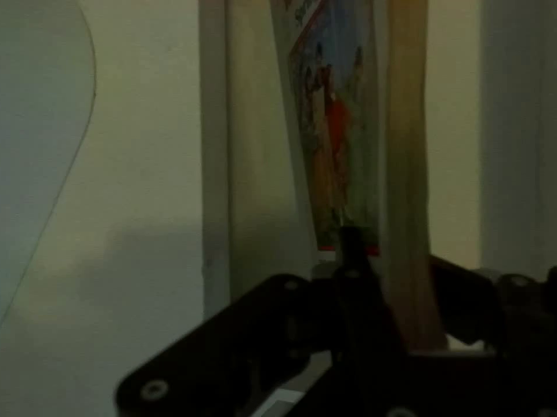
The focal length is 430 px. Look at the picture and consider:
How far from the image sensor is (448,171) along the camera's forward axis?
23.7 centimetres

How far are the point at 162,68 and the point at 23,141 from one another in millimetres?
71

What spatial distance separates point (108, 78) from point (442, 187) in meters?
0.179

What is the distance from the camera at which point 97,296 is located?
184mm

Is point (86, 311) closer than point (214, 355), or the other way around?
point (214, 355)

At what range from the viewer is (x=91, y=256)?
185 mm

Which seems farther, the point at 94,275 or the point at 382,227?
the point at 94,275

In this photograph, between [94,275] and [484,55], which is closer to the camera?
[94,275]

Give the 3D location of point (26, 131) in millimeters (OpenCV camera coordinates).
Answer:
(-105, -33, 183)

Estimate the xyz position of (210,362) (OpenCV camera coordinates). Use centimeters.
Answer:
(-1.4, 3.3, 9.0)

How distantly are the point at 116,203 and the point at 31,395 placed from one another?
113 mm

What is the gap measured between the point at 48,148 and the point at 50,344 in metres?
0.091

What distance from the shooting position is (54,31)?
17.6 centimetres

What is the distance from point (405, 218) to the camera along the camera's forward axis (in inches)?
5.03

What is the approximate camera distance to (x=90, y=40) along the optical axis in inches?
6.99

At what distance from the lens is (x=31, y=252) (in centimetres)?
19.7

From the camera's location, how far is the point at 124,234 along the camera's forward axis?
0.175 m
